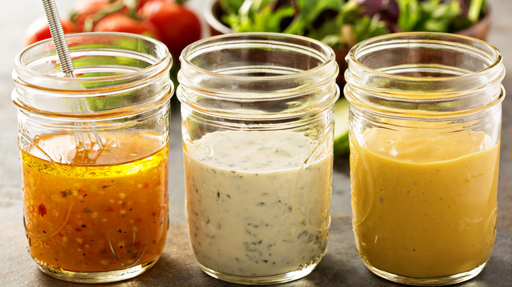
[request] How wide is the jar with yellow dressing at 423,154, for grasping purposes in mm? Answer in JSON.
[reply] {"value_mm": 65}
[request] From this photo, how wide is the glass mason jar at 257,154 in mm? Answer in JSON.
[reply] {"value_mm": 66}
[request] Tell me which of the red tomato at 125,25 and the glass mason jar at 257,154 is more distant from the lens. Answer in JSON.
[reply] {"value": "red tomato"}
